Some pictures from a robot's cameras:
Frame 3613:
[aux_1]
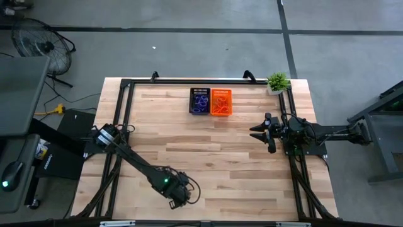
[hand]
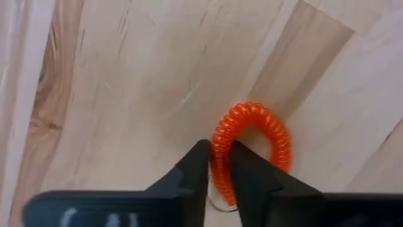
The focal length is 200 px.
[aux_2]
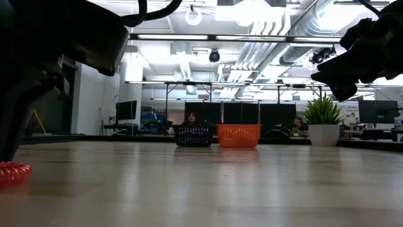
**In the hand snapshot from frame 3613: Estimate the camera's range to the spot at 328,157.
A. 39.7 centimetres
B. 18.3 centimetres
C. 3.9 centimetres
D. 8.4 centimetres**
D

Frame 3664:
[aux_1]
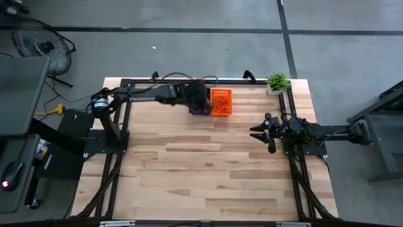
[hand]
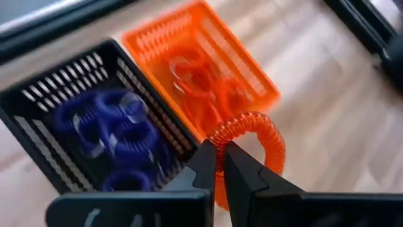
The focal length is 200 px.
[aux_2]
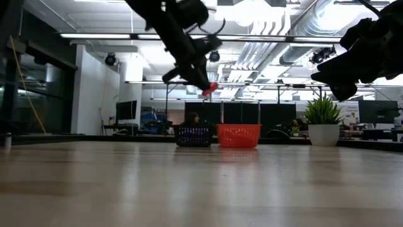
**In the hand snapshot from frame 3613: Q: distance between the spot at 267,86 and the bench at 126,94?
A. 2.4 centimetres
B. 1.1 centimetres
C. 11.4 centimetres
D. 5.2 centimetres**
D

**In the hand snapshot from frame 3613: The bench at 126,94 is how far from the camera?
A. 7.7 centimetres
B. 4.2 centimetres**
A

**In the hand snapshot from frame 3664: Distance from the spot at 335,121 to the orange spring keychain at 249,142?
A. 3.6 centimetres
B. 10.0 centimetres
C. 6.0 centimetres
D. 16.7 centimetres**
D

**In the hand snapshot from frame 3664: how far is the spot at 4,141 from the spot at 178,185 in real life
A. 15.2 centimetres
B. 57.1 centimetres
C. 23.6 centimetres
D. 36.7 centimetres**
C

